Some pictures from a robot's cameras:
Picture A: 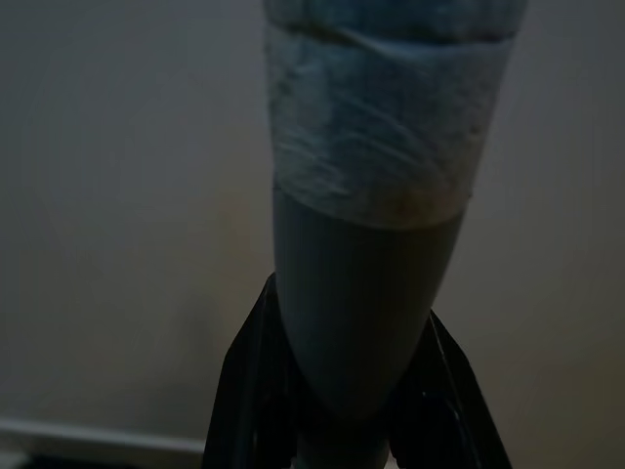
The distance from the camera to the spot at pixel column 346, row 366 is 62 mm.
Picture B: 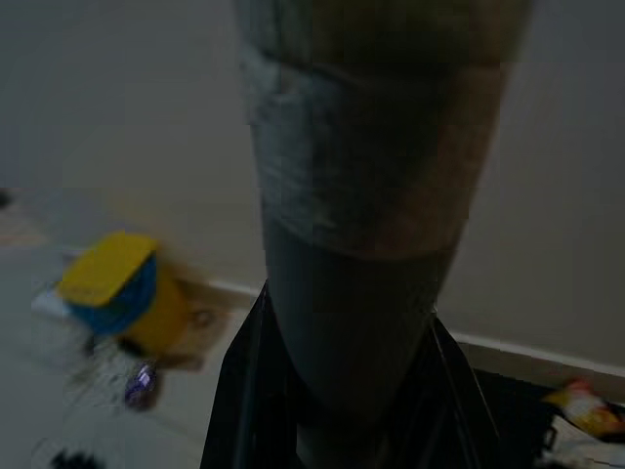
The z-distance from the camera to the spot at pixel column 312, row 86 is 48 mm.
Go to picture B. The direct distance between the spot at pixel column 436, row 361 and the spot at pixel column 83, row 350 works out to 1281 mm.
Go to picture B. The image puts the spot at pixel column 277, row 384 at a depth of 63 mm.
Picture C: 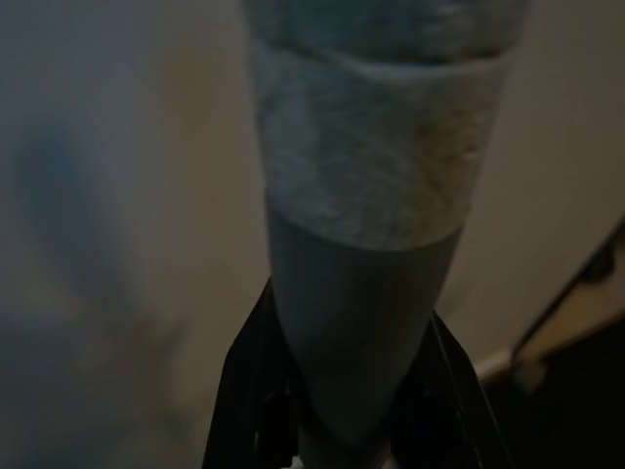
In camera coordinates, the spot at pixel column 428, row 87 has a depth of 77 mm.
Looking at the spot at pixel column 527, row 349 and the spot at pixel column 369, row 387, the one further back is the spot at pixel column 527, row 349.
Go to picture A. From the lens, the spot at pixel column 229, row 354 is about 70 mm away.
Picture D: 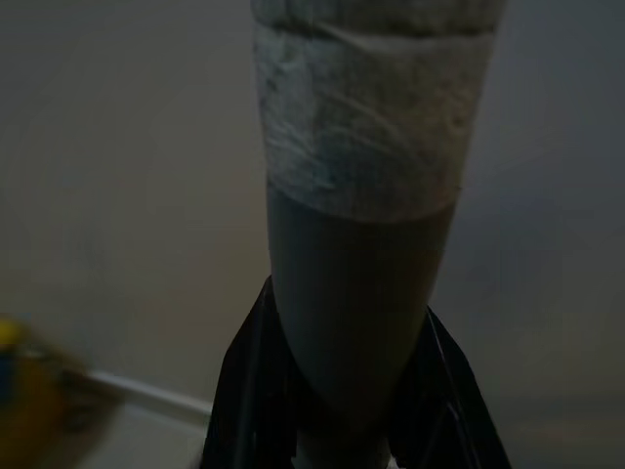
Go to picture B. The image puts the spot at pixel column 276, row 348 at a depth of 68 mm.
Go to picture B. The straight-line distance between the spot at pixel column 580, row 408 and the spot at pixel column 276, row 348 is 882 mm.
